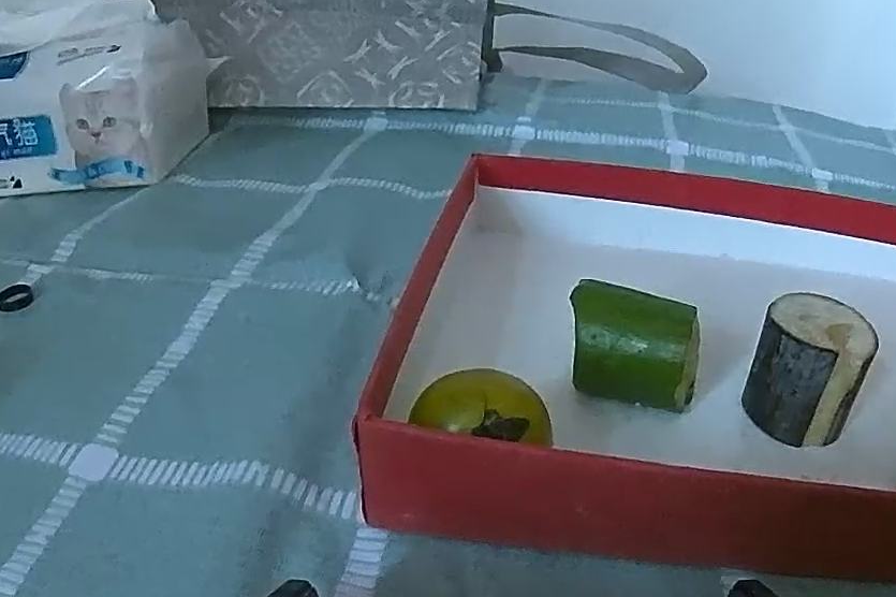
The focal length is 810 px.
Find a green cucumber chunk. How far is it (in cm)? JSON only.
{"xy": [636, 343], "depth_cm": 22.6}
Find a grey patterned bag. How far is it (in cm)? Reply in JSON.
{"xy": [308, 9], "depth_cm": 44.7}
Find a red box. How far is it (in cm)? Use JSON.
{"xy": [427, 483], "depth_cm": 18.3}
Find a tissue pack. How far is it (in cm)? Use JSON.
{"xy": [100, 110], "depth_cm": 34.3}
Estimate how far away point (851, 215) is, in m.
0.330
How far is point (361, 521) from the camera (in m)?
0.200
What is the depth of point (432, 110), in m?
0.482
